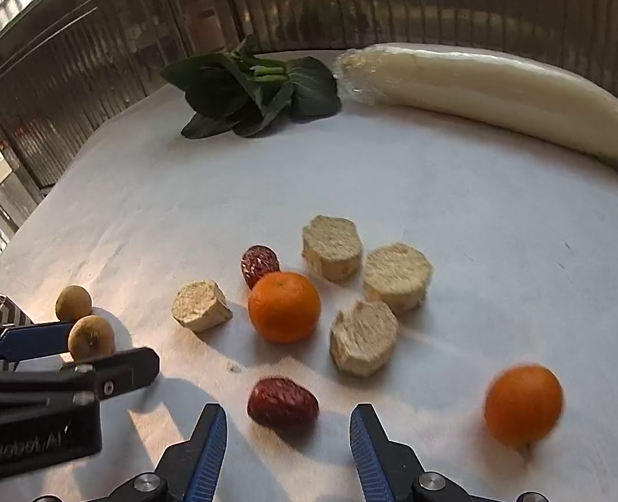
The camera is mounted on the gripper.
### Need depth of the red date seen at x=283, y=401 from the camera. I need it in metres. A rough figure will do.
0.12

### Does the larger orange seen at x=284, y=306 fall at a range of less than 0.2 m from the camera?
Yes

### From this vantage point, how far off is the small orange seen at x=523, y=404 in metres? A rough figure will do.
0.10

